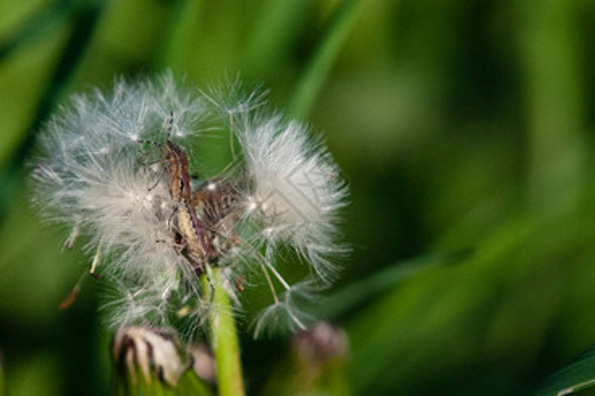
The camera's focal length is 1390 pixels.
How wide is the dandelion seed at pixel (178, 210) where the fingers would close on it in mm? 41
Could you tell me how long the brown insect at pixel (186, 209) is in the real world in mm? 17
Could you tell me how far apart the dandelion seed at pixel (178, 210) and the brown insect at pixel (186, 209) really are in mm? 1
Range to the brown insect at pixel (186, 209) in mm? 178
